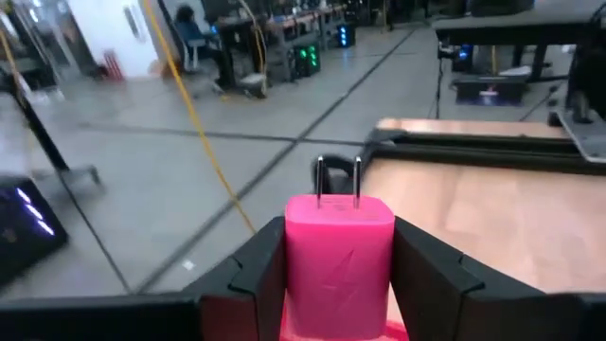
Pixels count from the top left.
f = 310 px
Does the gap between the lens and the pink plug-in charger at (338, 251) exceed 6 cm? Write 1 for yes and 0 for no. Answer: 1
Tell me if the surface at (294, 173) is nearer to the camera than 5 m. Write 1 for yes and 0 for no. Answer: 1
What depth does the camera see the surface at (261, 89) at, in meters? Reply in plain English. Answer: In this image, the depth of the surface at (261, 89) is roughly 4.058 m.
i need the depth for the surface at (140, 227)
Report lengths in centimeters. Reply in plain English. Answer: In camera coordinates, the surface at (140, 227) has a depth of 189.9 cm.
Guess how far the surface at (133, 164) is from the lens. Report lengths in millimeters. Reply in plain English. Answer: From the lens, the surface at (133, 164) is about 2761 mm away.
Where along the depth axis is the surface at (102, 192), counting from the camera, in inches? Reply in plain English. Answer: The z-distance from the camera to the surface at (102, 192) is 93.4 in.
